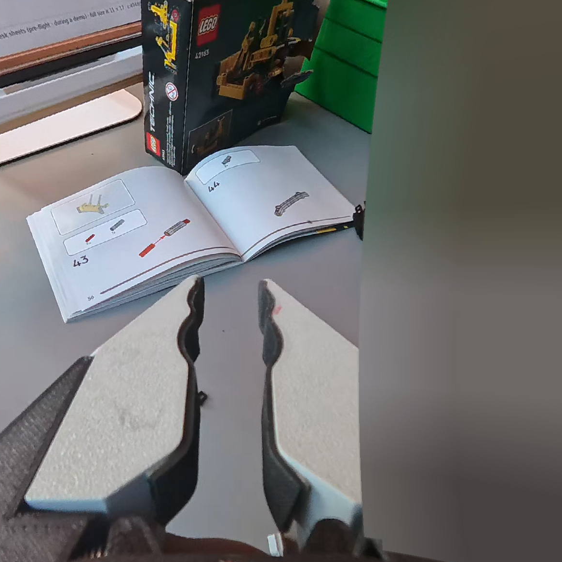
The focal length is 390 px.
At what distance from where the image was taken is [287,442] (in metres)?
0.071

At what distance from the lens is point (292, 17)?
1.086 feet

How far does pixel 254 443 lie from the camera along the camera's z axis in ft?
0.620

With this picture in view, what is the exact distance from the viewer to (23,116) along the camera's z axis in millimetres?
229

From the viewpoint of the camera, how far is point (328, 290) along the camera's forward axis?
0.271 m

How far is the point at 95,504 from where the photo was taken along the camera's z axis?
56 millimetres

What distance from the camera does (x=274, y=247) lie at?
289 mm

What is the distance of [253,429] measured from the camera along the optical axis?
0.194 m
